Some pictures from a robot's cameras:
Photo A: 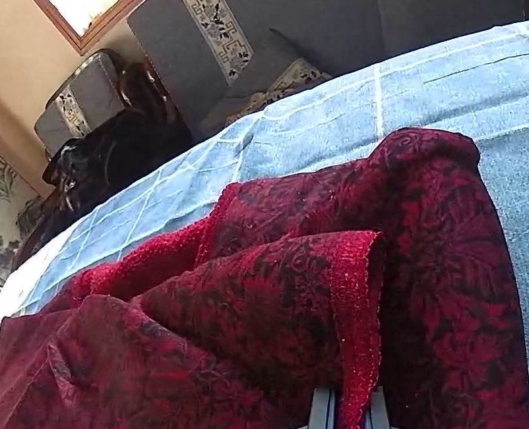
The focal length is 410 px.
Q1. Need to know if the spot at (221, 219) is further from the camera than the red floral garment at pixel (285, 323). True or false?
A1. True

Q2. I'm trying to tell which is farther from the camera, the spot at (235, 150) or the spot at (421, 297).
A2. The spot at (235, 150)

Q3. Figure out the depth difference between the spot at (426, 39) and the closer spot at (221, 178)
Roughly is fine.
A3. 52 cm

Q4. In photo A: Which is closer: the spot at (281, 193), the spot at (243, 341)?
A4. The spot at (243, 341)

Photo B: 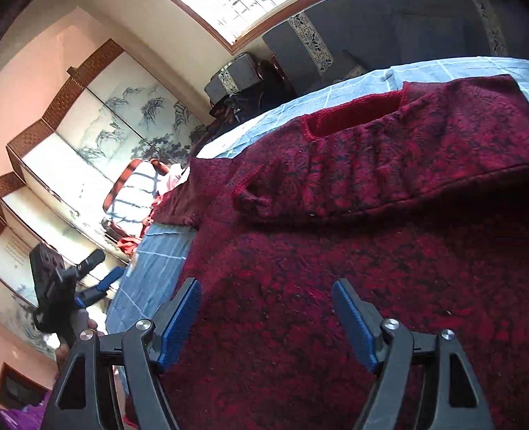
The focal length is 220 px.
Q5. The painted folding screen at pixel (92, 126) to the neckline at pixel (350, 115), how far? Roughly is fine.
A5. 211 cm

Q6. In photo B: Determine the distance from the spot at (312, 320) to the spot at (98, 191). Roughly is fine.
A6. 203 cm

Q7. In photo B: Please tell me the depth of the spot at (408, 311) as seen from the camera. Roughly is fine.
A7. 12 cm

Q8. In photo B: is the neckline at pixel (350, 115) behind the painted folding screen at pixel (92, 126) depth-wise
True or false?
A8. False

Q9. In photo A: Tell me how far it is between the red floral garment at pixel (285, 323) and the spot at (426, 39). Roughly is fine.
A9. 93 cm

